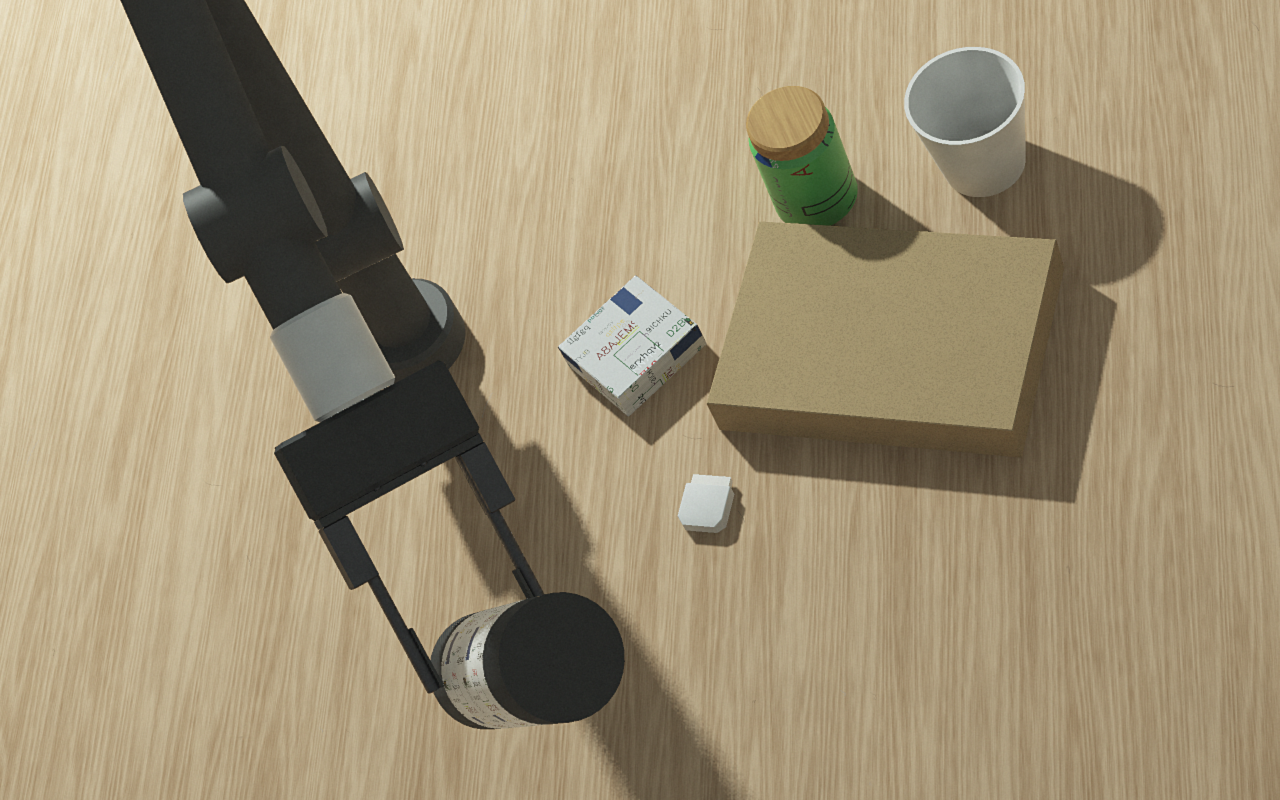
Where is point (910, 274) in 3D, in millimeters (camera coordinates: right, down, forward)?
(196, -91, 1977)

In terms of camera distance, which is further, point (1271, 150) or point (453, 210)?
point (453, 210)

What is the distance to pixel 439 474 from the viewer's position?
205.0 centimetres

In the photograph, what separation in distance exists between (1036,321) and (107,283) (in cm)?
78.9

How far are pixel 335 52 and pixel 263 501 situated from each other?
43.6 cm

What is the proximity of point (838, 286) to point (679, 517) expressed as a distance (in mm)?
207

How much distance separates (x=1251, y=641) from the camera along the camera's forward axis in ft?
5.89

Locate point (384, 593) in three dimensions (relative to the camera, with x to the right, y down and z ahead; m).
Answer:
(-0.160, 0.121, 1.705)

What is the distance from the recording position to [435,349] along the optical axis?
207.2 centimetres

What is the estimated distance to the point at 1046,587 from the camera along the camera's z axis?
1858mm

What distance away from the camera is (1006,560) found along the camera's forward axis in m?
1.88

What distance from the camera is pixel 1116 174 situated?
6.622ft

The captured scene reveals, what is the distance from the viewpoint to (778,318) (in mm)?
1989

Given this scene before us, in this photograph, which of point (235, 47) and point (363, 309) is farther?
point (363, 309)

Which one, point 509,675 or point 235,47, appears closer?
point 509,675

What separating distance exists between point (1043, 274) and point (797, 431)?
209 millimetres

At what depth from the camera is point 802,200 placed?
2.03 m

